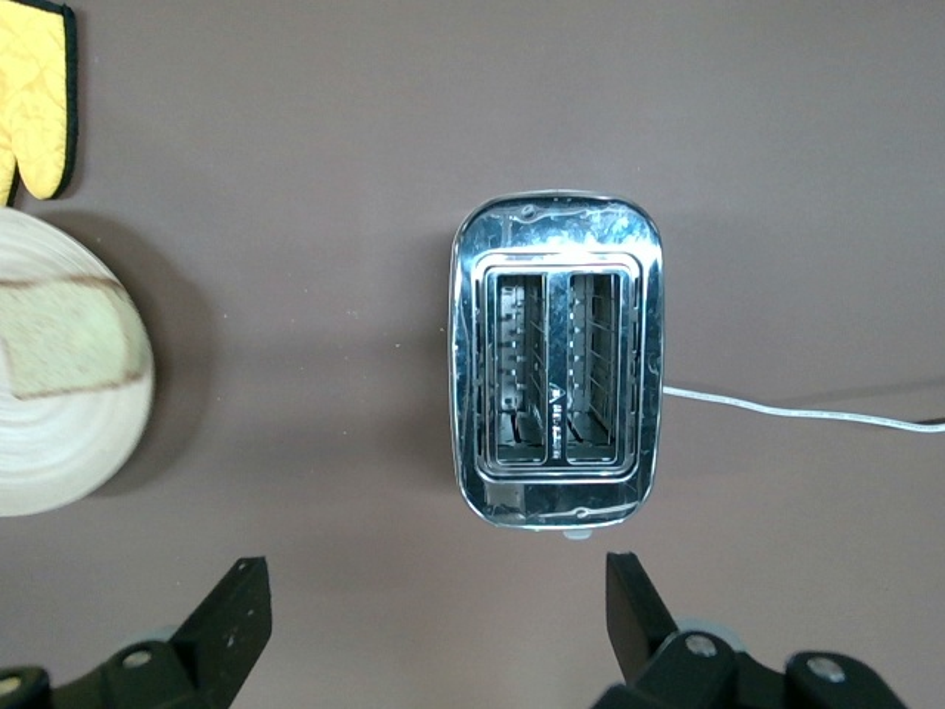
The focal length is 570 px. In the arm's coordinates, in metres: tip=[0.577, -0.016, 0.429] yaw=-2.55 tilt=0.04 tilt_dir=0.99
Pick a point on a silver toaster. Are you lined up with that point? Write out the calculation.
Silver toaster: at (555, 273)
Where the gripper would land: (469, 393)
Gap right in the image ≈ 0.063 m
Gap up in the image ≈ 0.084 m
Image right, in the arm's axes = (cos(yaw), sin(yaw)) = (cos(-2.55), sin(-2.55)) = (-0.830, -0.558)
Image up, in the arm's axes = (-sin(yaw), cos(yaw)) = (0.558, -0.830)
Move = gap right × image right + gap up × image up = 0.063 × (-0.830, -0.558) + 0.084 × (0.558, -0.830) = (-0.005, -0.105) m
Target = tip + move = (0.577, -0.016) + (-0.005, -0.105) = (0.572, -0.121) m
Distance to move = √((-0.005)² + (-0.105)²) = 0.105 m
Lined up (within 0.02 m)? 0.105 ≥ 0.02, so no
